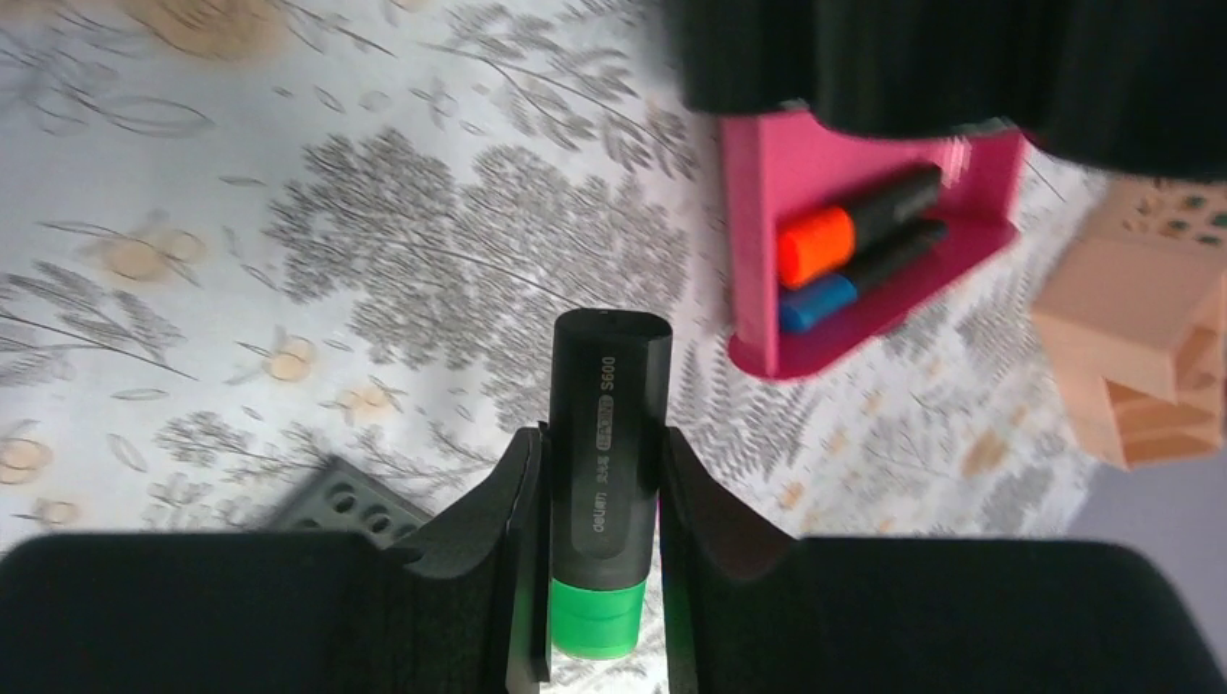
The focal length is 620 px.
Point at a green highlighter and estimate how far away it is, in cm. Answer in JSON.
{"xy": [611, 343], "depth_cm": 12.0}
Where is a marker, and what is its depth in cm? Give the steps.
Location: (819, 242)
Edges: (848, 201), (871, 245)
Size in the image = sqrt((871 - 848)**2 + (245 - 201)**2) = 50 px
Physical size ~ 2.3 cm
Depth = focal length * physical size / size in the image = 620 * 2.3 / 50 = 28.5 cm
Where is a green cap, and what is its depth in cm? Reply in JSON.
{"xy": [593, 615], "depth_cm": 13.7}
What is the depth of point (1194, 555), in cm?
72.6
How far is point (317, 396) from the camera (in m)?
0.199
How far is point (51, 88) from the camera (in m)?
0.139
